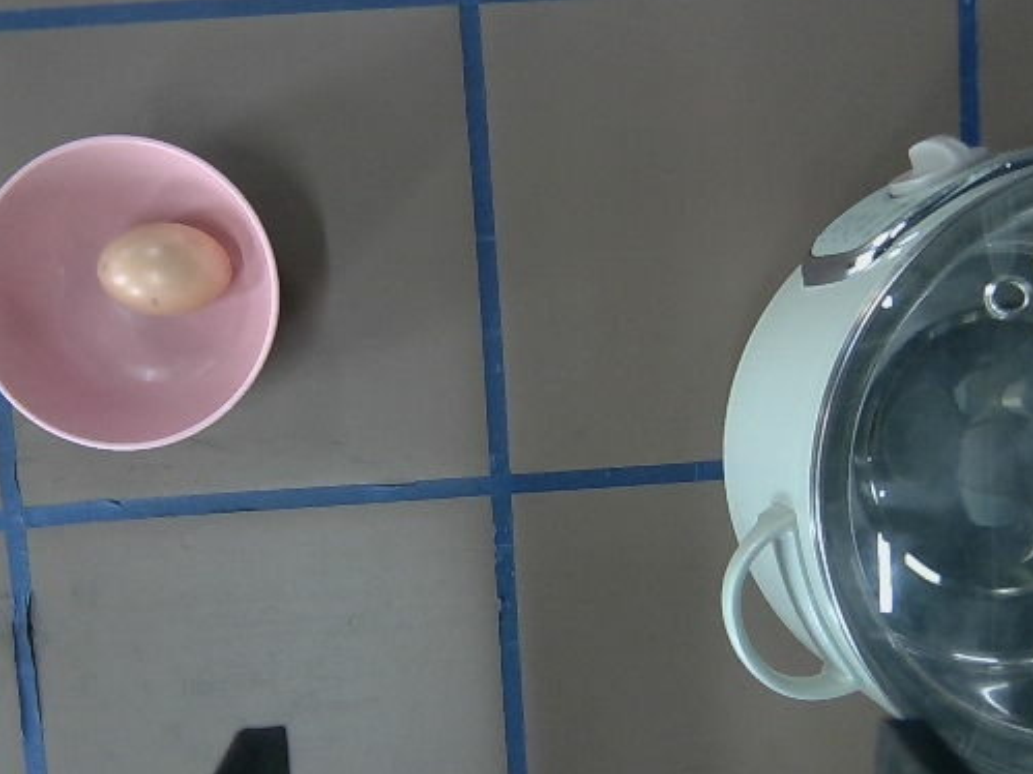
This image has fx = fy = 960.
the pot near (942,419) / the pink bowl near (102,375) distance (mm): 387
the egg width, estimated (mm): 58
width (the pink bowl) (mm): 134
